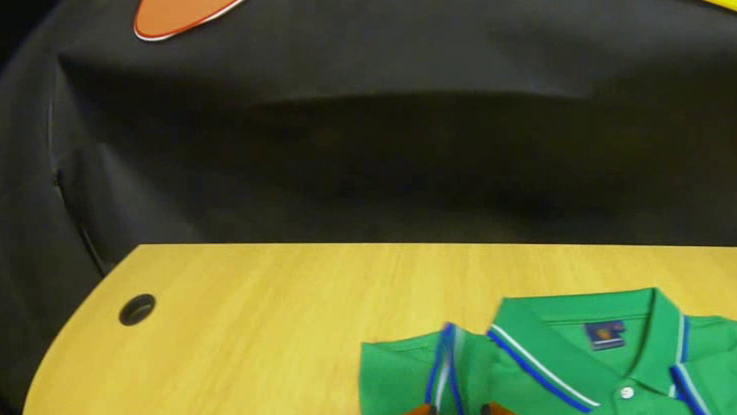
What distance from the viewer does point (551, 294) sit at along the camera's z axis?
0.794 ft

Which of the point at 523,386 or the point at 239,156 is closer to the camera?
the point at 523,386

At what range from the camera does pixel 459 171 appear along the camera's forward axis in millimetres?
292

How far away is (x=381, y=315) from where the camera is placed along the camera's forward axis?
24.9cm

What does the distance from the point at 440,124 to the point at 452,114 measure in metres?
0.01

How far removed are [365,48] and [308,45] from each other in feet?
0.17

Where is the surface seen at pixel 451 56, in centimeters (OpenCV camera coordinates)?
(6.1, -14.8, 24.0)

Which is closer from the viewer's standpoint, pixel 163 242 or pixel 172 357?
pixel 172 357

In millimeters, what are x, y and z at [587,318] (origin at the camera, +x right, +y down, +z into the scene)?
(181, 98, 206)

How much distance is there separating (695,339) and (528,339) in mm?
173

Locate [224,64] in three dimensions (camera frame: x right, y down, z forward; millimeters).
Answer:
(-149, -167, 272)

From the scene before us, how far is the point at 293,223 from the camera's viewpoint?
0.36 m

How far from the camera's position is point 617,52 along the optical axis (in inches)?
7.74

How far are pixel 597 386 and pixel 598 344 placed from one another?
0.153 ft

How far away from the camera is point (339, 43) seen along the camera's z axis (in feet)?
0.82

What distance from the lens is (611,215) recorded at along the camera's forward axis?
27.5 cm

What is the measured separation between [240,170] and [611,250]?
16.71 inches

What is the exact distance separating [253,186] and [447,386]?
292 millimetres

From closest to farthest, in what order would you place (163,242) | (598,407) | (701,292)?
1. (598,407)
2. (701,292)
3. (163,242)

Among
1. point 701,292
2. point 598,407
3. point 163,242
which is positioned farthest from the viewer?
point 163,242

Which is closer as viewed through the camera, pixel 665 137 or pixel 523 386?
pixel 523 386

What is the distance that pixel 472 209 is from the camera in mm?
309

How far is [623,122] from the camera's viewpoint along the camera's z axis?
0.23 m
